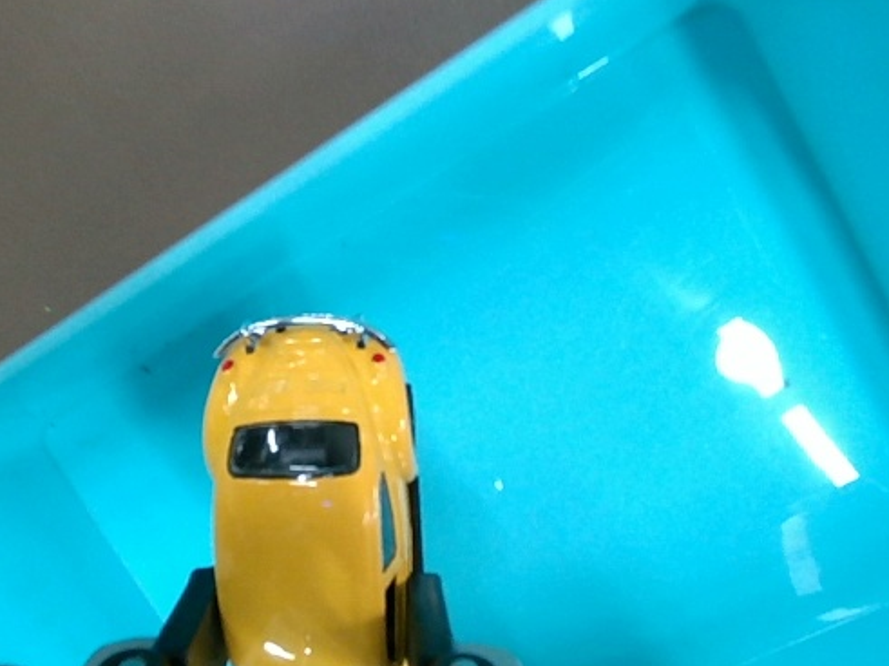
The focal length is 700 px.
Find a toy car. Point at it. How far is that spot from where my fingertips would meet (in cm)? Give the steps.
Where the fingertips would meet: at (320, 612), depth ≈ 16.4 cm
Toy car: at (310, 554), depth ≈ 13.4 cm
Forward = object depth - fingertip depth = 13.4 - 16.4 = -3.0 cm
Right of the fingertips ≈ 0.0 cm
Down from the fingertips ≈ -2.2 cm
Distance = √(forward² + right² + down²) = √((-3.0)² + 0.0² + (-2.2)²) = 3.7 cm
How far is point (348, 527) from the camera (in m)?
0.133
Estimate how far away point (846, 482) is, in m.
0.240
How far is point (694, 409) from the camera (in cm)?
24.2
